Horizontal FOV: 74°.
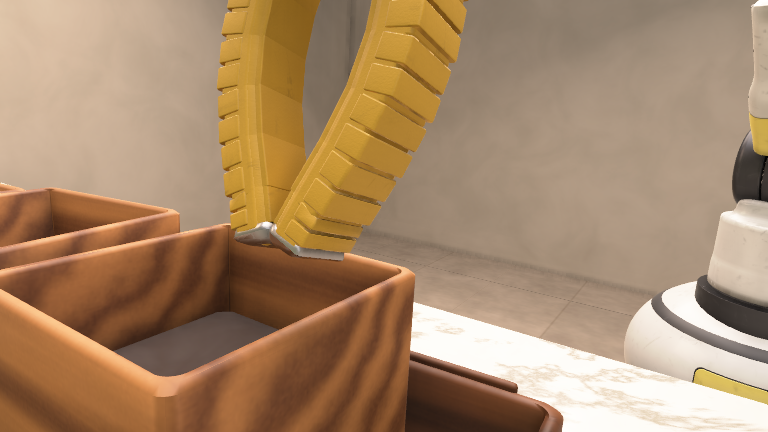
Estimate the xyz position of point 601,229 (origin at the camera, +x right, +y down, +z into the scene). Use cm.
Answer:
(150.0, 9.3, 354.5)

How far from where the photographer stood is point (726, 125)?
10.058 feet

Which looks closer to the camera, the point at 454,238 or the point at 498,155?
the point at 498,155

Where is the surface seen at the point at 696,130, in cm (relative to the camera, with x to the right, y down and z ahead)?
(191.7, -52.4, 315.2)

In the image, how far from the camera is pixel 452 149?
406.1cm

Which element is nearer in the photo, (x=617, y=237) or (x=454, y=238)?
(x=617, y=237)

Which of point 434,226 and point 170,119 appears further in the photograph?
point 434,226

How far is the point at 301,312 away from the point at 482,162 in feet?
12.225

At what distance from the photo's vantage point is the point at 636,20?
323.4 cm

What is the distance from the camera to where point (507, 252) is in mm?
3946

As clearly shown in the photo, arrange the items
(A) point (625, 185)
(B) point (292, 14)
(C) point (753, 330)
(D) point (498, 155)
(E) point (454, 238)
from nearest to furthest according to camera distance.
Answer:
(B) point (292, 14), (C) point (753, 330), (A) point (625, 185), (D) point (498, 155), (E) point (454, 238)

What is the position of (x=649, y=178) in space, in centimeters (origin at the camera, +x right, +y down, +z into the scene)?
(172.2, -24.3, 333.4)

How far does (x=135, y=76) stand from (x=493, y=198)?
2.555m

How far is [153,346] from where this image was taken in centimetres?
28.9

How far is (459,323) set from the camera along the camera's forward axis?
67.7cm

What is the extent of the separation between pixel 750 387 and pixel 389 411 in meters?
0.554

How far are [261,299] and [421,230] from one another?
3999mm

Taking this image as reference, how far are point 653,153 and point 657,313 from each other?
2.926 metres

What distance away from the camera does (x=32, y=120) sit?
8.183ft

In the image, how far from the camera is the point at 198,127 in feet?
10.799

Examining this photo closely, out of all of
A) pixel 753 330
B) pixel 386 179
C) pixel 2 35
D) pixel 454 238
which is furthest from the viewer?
pixel 454 238

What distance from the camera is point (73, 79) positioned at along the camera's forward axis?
2619 mm

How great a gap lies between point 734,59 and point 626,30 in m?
0.631
